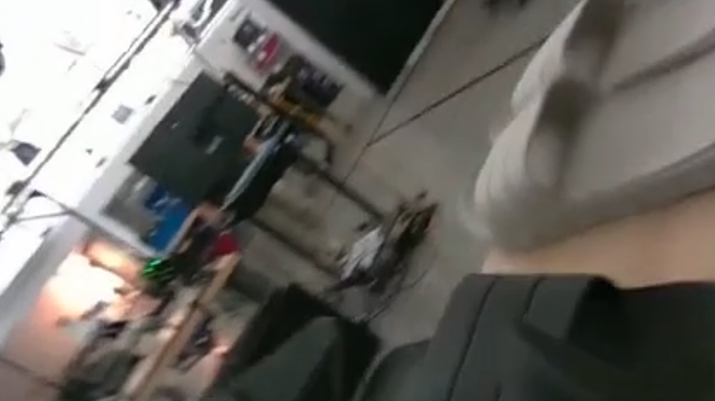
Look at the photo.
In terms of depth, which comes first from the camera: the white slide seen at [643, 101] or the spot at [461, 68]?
The white slide seen at [643, 101], it seems.
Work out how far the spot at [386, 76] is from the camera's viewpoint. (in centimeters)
518.2 cm.
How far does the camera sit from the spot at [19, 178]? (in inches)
Roughly 161.0 in from the viewpoint.
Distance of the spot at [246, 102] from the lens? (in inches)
Estimated at 125.2 in.
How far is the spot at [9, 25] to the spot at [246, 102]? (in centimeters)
roughly 201.0 cm
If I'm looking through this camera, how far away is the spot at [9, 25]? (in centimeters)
Around 393.1 cm.
